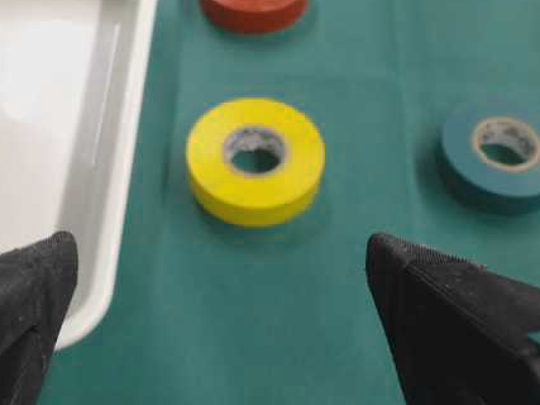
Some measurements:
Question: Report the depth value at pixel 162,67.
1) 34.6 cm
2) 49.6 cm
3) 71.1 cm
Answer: 2)

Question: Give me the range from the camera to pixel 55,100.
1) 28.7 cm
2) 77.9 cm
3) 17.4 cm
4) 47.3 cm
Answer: 4)

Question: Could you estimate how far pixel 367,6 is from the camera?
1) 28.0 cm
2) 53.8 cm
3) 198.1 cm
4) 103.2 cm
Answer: 2)

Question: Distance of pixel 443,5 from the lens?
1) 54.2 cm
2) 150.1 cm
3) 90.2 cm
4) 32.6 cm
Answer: 1)

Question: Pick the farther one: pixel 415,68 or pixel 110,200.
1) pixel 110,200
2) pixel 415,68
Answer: 2)

